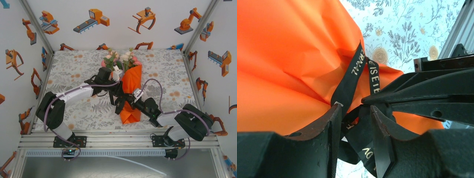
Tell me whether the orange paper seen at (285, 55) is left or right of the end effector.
Left

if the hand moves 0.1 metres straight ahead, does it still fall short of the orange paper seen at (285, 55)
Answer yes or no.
No

